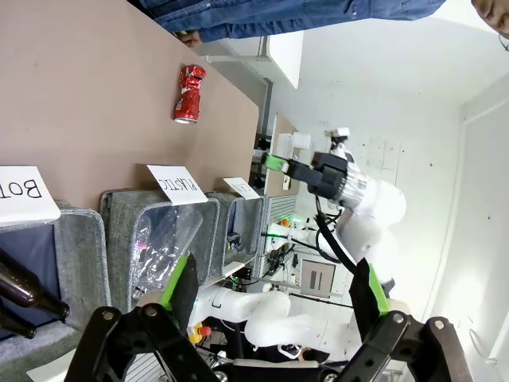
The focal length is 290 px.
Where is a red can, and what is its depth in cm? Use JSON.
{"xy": [188, 94], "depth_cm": 60.1}
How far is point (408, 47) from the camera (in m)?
2.07
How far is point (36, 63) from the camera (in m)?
0.29
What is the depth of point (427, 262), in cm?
312.7
